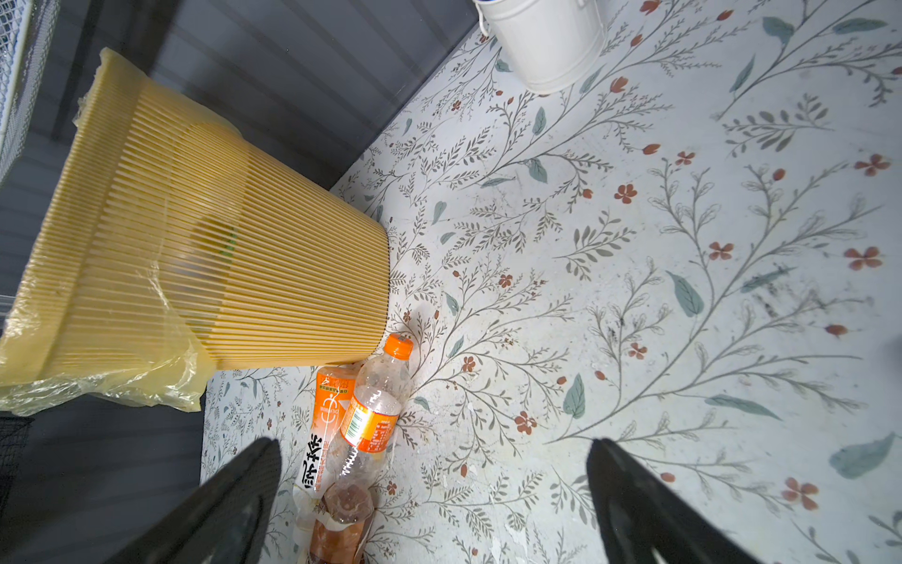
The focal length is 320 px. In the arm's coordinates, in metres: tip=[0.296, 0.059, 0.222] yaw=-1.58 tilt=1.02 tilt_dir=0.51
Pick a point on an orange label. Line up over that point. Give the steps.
Orange label: at (368, 427)
Going straight down, the gripper lands at: (597, 422)
Error right in the picture ≈ -0.211 m
Error up in the picture ≈ -0.008 m
Picture right, in the arm's axes = (cos(yaw), sin(yaw)) = (cos(-1.58), sin(-1.58)) = (-0.009, -1.000)
Picture up, in the arm's axes = (-sin(yaw), cos(yaw)) = (1.000, -0.009)
Move = error right * picture right + error up * picture up = -0.211 * (-0.009, -1.000) + (-0.008) * (1.000, -0.009) = (-0.006, 0.211) m
New position = tip + move = (0.296, 0.059) + (-0.006, 0.211) = (0.290, 0.270) m
Distance to move = sqrt((-0.006)^2 + 0.211^2) = 0.211 m
Lined up already (within 0.02 m)? 0.211 >= 0.02, so no
